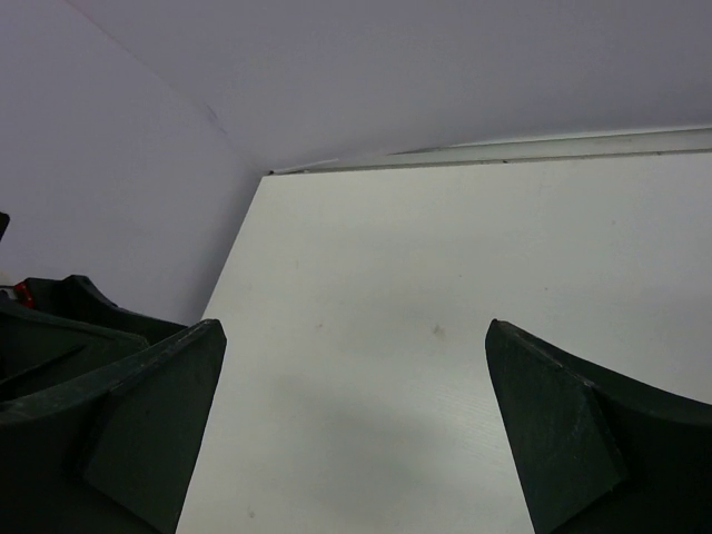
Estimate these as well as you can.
Estimate the distance from the camera to the point at (81, 373). Answer: 247 millimeters.
What is the depth value of the point at (178, 454)? Answer: 112 millimeters.
Compare the depth of the point at (286, 514) and the point at (71, 454); which is closer to the camera? Answer: The point at (71, 454).
I'd like the distance from the camera to the point at (50, 76). Answer: 644 millimeters.
What distance is the point at (502, 476) from the camera at? Answer: 455 millimeters.
